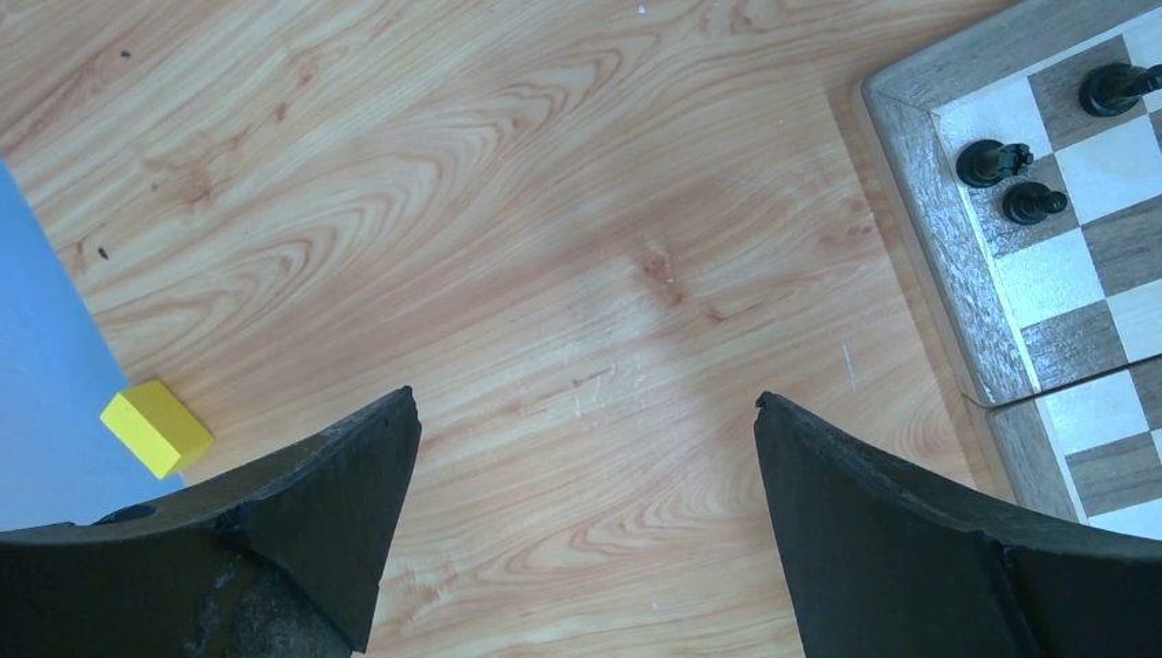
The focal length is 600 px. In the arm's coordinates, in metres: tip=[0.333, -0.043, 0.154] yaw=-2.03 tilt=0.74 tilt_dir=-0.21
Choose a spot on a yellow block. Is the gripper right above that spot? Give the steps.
Yellow block: pixel (151, 421)
Spot straight below the gripper: (651, 319)
Offset right in the image ≈ -0.276 m
Offset up in the image ≈ -0.066 m
Image right, in the arm's axes = (cos(yaw), sin(yaw)) = (cos(-2.03), sin(-2.03)) = (-0.443, -0.896)
Image up, in the arm's axes = (-sin(yaw), cos(yaw)) = (0.896, -0.443)
Move = offset right · image right + offset up · image up = -0.276 · (-0.443, -0.896) + (-0.066) · (0.896, -0.443) = (0.063, 0.277) m
Goal = tip + move = (0.333, -0.043) + (0.063, 0.277) = (0.396, 0.234) m
Distance to move = √(0.063² + 0.277²) = 0.284 m
Lined up (within 0.02 m)? 0.284 ≥ 0.02, so no
